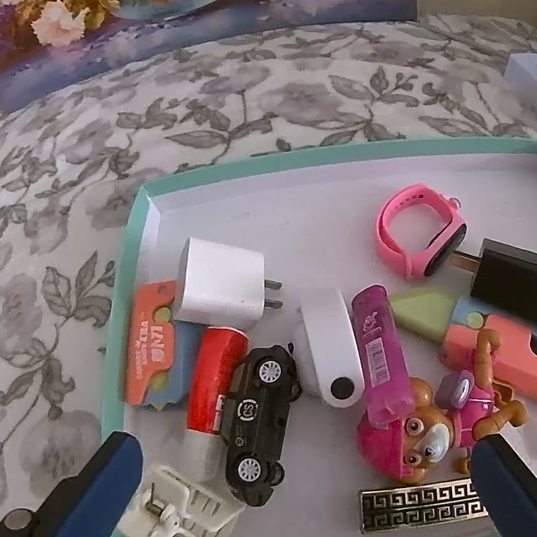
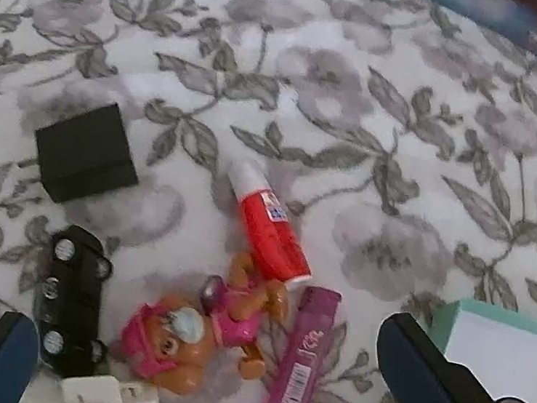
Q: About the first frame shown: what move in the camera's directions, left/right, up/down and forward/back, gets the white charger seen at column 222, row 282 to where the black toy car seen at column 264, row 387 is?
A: 0.023 metres to the right, 0.048 metres down, 0.021 metres back
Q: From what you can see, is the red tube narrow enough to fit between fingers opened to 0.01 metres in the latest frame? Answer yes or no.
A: No
